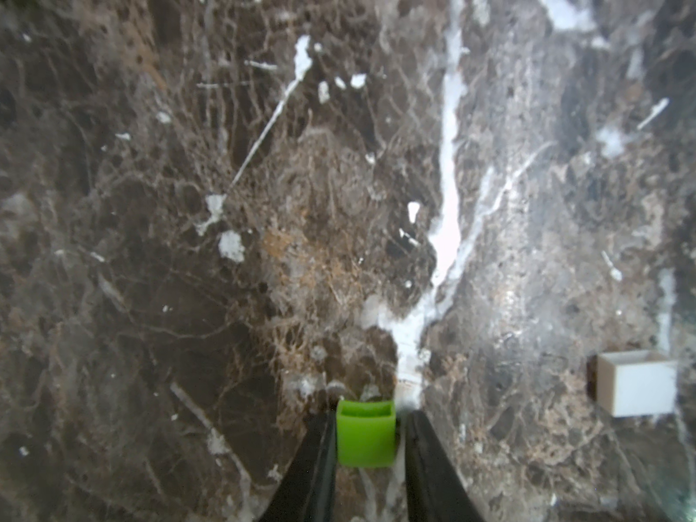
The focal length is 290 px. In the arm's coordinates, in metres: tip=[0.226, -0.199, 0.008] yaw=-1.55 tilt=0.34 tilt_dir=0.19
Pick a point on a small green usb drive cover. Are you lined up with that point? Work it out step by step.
Small green usb drive cover: at (365, 436)
Spot straight below the gripper: (369, 427)
Offset right in the picture ~ -0.001 m
Offset up in the picture ~ 0.000 m
Picture right, in the arm's axes = (cos(yaw), sin(yaw)) = (cos(-1.55), sin(-1.55)) = (0.021, -1.000)
Picture up, in the arm's axes = (-sin(yaw), cos(yaw)) = (1.000, 0.021)
Move = offset right * picture right + offset up * picture up = -0.001 * (0.021, -1.000) + 0.000 * (1.000, 0.021) = (0.000, 0.001) m
Target = tip + move = (0.226, -0.199) + (0.000, 0.001) = (0.226, -0.198) m
Length of the move = sqrt(0.000**2 + 0.001**2) = 0.001 m
Lined up (within 0.02 m)? 0.001 < 0.02, so yes
